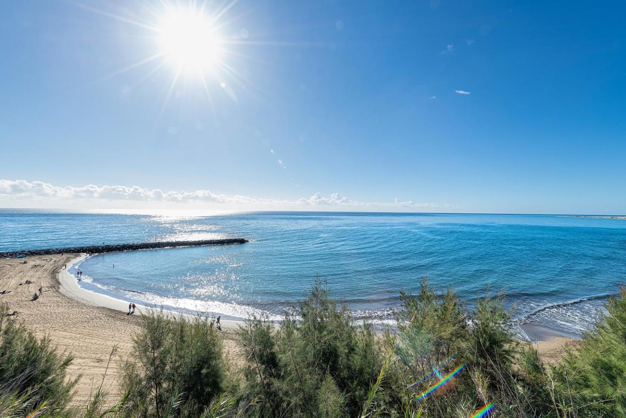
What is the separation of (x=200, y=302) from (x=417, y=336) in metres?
22.9

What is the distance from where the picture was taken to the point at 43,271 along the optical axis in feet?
108

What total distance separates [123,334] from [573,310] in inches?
1415

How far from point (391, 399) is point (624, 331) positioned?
7.06m

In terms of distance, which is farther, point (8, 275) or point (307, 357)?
point (8, 275)

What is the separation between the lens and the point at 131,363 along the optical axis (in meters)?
6.30

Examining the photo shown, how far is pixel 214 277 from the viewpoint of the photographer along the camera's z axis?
32.1 meters

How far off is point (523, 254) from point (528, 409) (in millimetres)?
49122

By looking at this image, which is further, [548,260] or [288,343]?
[548,260]

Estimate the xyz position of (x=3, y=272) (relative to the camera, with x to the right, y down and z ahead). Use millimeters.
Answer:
(-41997, 8585, 31500)

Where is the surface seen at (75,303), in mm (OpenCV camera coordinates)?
(-22782, 9080, 22297)

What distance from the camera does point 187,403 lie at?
602cm

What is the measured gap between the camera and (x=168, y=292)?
2614 centimetres

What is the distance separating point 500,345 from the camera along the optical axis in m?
7.96

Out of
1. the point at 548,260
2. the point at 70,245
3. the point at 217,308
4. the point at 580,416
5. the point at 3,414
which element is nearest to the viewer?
the point at 3,414

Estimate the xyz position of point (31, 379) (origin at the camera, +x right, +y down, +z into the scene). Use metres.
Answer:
(-7.22, 4.37, 5.96)

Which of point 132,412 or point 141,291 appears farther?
point 141,291

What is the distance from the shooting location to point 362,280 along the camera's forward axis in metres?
26.9

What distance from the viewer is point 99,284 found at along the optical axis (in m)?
29.5

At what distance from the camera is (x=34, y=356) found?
6.27 meters

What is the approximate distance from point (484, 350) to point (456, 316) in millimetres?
1940

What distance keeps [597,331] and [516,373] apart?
372cm

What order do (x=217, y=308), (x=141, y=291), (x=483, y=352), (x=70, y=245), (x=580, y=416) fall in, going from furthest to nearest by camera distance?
(x=70, y=245)
(x=141, y=291)
(x=217, y=308)
(x=483, y=352)
(x=580, y=416)
